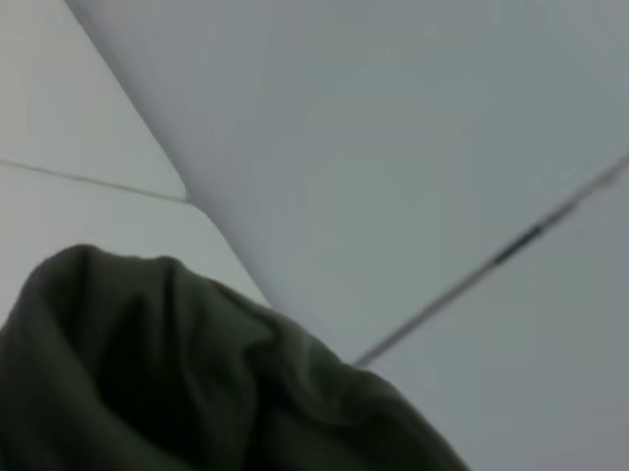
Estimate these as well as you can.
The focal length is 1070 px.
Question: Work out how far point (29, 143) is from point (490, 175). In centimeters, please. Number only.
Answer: 32.8

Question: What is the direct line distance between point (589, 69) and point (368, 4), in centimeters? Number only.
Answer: 17.2

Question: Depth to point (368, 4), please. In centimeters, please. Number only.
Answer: 81.8

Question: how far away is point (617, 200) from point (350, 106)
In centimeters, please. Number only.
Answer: 20.8

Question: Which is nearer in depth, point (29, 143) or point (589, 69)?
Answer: point (29, 143)

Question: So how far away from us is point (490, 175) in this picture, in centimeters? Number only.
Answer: 78.5

